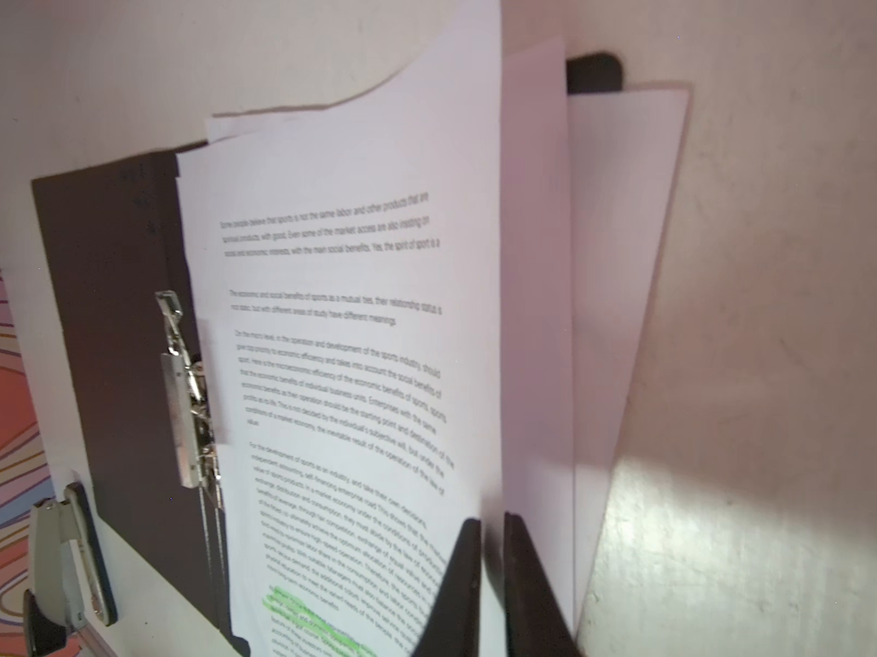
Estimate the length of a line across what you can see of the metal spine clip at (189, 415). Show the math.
True size ≈ 11.3 cm
Edge pixels: (170, 291), (201, 488)
Size in pixels = √((201 − 170)² + (488 − 291)²) = 199 px
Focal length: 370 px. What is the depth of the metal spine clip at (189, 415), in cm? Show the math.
Distance = focal length × true size / size in pixels = 370 × 11.3 / 199 = 21.0 cm
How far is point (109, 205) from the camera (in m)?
0.251
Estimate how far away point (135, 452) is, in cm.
30.1
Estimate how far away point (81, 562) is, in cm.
40.0
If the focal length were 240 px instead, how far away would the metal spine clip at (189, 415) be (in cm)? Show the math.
Distance = focal length × true size / size in pixels = 240 × 11.3 / 199 = 13.6 cm
